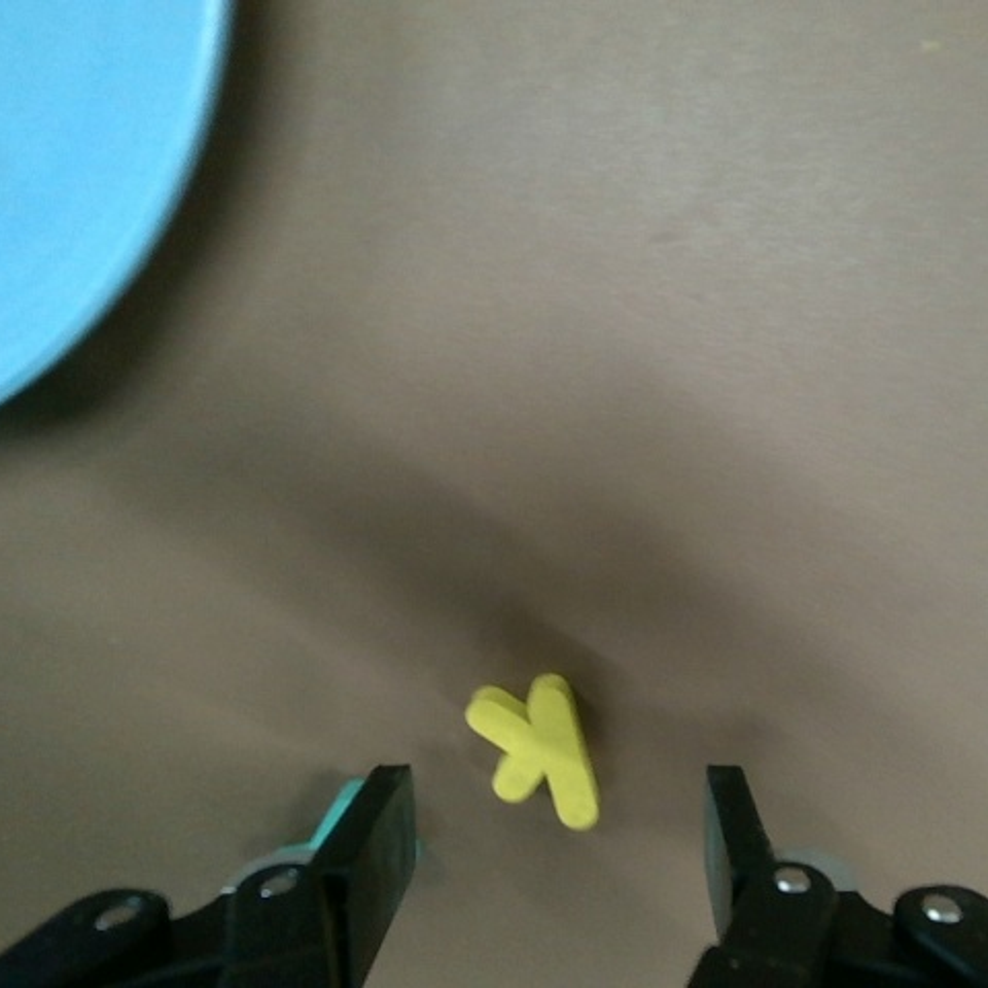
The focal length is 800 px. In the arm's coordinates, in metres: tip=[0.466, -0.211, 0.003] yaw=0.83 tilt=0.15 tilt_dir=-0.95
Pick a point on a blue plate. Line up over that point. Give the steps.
Blue plate: pixel (77, 103)
Spot straight below the gripper: (560, 781)
Gap right in the picture ~ -0.084 m
Gap up in the picture ~ 0.138 m
Picture right, in the arm's axes = (cos(yaw), sin(yaw)) = (cos(0.83), sin(0.83)) = (0.675, 0.738)
Picture up, in the arm's axes = (-sin(yaw), cos(yaw)) = (-0.738, 0.675)
Move = gap right * picture right + gap up * picture up = -0.084 * (0.675, 0.738) + 0.138 * (-0.738, 0.675) = (-0.159, 0.031) m
Goal = tip + move = (0.466, -0.211) + (-0.159, 0.031) = (0.307, -0.180) m
Length of the move = sqrt((-0.159)**2 + 0.031**2) = 0.162 m
Lined up to begin with (within 0.02 m)? 0.162 >= 0.02, so no
